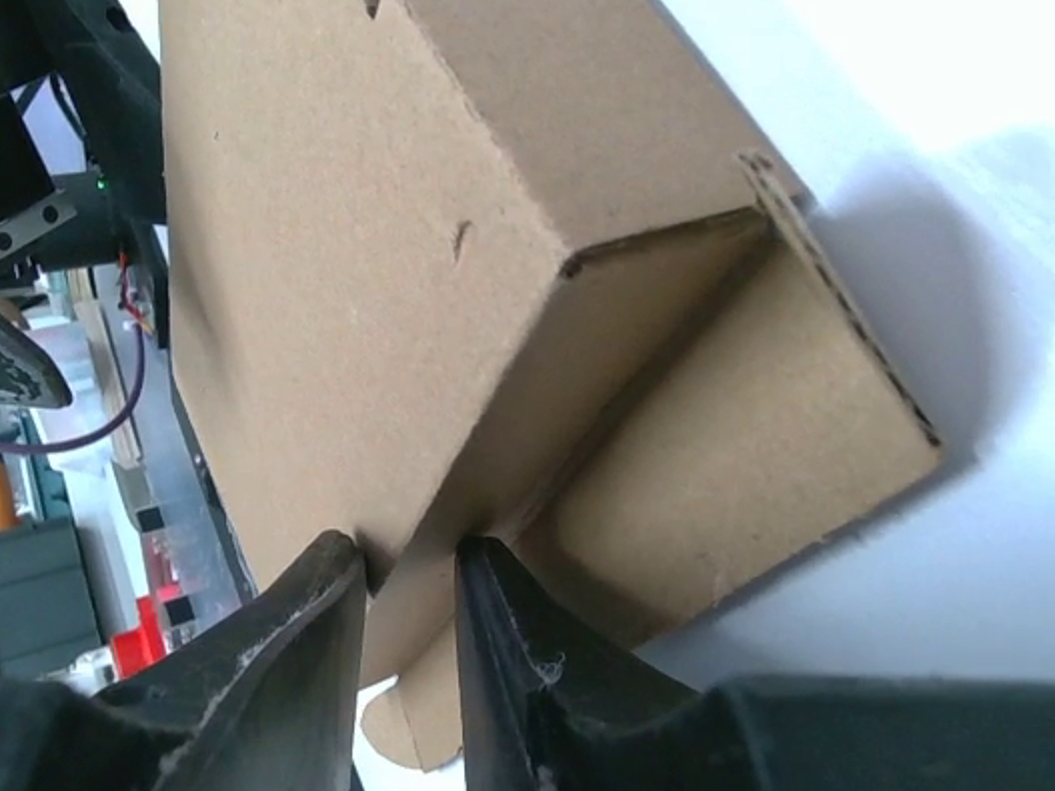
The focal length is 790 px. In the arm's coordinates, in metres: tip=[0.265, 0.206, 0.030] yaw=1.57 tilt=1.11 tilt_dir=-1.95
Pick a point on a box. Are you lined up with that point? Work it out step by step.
Box: at (463, 201)
Spot straight below the gripper: (510, 513)
Offset right in the image ≈ 0.032 m, ignoring height (the point only appears left of the landing spot because of the viewpoint)
Offset up in the image ≈ 0.072 m
Image right, in the arm's axes = (cos(yaw), sin(yaw)) = (cos(1.57), sin(1.57)) = (0.001, 1.000)
Image up, in the arm's axes = (-sin(yaw), cos(yaw)) = (-1.000, 0.001)
Move = offset right · image right + offset up · image up = 0.032 · (0.001, 1.000) + 0.072 · (-1.000, 0.001) = (-0.072, 0.032) m
New position = tip + move = (0.265, 0.206) + (-0.072, 0.032) = (0.193, 0.238) m
Distance to move = √((-0.072)² + 0.032²) = 0.079 m
Lined up (within 0.02 m)? 0.079 ≥ 0.02, so no
